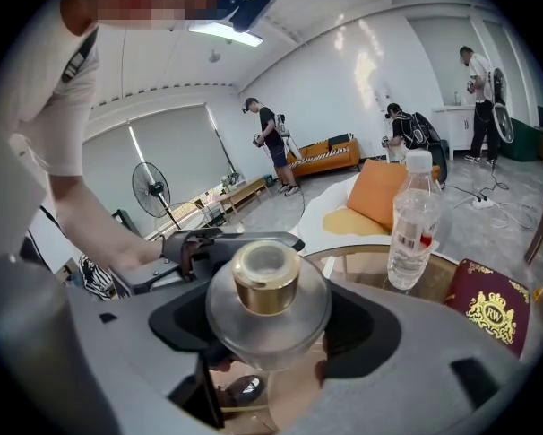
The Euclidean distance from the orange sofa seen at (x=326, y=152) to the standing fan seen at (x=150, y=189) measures 10.6 feet.
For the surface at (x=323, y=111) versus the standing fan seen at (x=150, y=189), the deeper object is the surface at (x=323, y=111).
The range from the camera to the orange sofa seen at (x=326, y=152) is 8.4 feet.
